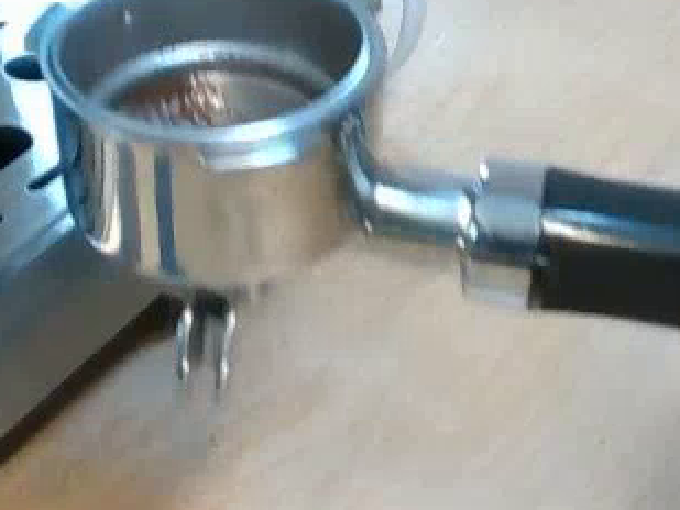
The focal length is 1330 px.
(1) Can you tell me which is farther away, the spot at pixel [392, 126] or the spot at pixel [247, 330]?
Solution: the spot at pixel [392, 126]
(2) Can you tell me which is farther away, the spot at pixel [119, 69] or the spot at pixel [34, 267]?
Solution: the spot at pixel [34, 267]
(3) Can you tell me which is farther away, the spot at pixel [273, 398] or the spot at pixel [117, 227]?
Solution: the spot at pixel [273, 398]
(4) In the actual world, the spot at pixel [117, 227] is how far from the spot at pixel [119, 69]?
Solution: roughly 4.0 centimeters
